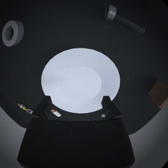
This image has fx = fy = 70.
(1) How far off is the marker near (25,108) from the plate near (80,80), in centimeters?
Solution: Approximately 25.2 centimeters.
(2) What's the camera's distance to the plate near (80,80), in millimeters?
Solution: Its depth is about 160 millimeters.
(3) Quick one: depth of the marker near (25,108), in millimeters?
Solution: The depth is 218 millimeters.
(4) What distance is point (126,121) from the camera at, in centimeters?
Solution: Looks like 32.0 centimeters.
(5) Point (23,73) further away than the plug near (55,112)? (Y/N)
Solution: N
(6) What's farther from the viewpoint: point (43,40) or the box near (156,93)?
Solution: The box near (156,93) is further away.
